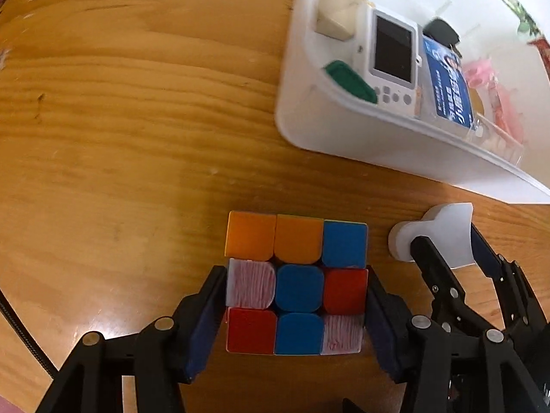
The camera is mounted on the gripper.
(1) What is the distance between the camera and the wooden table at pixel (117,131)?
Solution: 13.4 centimetres
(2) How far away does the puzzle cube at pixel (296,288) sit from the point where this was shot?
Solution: 9.1 centimetres
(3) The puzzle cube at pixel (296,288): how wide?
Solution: 1.7 centimetres
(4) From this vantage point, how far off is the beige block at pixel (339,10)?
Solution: 16.4 centimetres
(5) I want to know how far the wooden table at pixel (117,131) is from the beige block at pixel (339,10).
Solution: 18.2 centimetres
